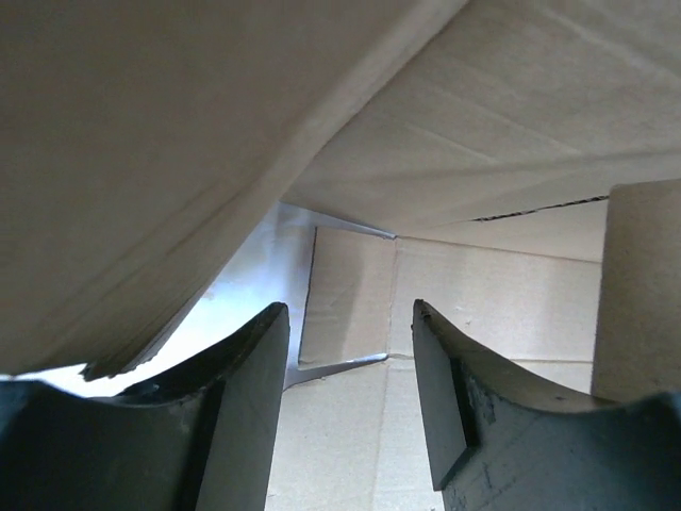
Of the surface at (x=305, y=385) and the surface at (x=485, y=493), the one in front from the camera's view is the surface at (x=485, y=493).
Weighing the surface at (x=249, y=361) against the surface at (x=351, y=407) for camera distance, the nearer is the surface at (x=249, y=361).
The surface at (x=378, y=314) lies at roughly 20.0 cm from the camera.
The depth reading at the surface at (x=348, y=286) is 19.4 cm.
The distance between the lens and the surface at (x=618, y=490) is 3.9 cm.
